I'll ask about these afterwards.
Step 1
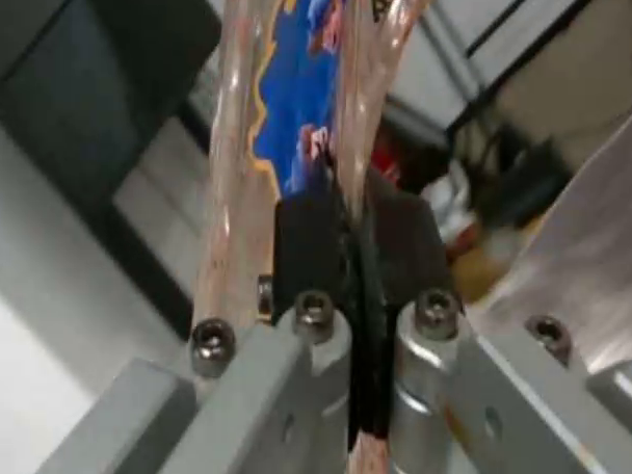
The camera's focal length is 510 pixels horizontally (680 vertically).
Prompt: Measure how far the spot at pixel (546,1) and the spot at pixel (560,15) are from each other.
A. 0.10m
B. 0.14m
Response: A

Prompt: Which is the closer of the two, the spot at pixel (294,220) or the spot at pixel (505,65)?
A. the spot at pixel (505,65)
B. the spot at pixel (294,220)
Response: B

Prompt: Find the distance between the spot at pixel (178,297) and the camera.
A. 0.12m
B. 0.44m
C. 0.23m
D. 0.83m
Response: D

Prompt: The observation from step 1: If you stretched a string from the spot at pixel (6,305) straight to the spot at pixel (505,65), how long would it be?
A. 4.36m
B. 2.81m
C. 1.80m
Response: B

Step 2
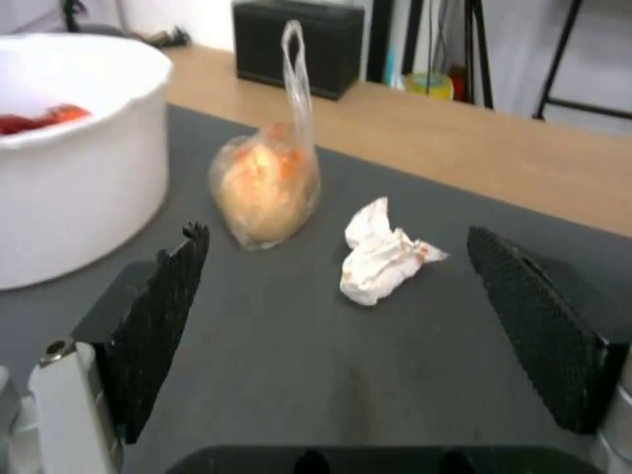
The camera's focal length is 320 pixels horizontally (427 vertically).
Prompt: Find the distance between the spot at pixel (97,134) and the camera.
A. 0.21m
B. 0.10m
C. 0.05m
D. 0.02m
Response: A

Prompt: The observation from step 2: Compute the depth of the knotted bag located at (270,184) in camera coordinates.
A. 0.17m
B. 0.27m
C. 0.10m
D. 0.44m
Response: B

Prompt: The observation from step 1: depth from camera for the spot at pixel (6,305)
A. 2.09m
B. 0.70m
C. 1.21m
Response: B

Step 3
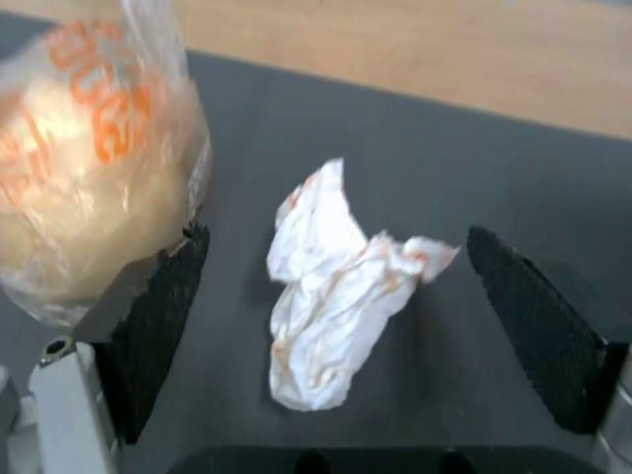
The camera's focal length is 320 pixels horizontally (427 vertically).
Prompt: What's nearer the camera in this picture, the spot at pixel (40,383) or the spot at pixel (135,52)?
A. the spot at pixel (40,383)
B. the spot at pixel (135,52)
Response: A

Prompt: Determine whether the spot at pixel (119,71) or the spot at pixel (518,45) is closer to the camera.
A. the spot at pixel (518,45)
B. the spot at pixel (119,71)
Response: B

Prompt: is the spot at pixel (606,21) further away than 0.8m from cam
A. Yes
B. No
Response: B

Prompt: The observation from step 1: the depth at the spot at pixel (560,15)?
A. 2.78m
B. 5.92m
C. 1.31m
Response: A

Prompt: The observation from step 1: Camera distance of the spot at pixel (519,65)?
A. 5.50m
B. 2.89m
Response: B

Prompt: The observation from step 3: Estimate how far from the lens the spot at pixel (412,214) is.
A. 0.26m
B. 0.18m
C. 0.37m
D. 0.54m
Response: B

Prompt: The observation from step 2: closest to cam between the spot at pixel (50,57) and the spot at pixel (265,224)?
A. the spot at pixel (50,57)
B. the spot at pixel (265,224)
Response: B

